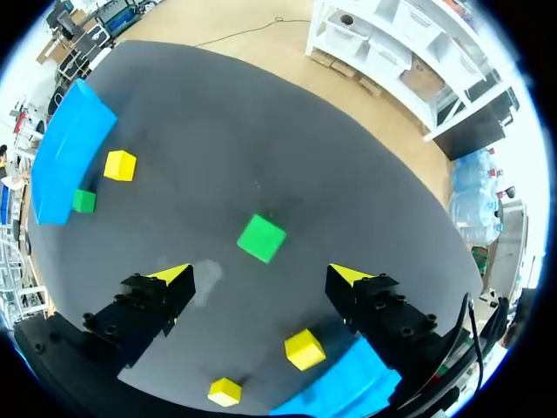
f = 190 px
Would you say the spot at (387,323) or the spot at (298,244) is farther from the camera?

The spot at (298,244)

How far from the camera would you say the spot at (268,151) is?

18.0 cm

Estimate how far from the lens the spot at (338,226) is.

17.0 cm

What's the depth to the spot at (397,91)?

82.2 cm

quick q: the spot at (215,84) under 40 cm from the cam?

Yep

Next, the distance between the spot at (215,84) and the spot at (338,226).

22.3 cm

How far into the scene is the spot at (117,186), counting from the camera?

18.1 cm

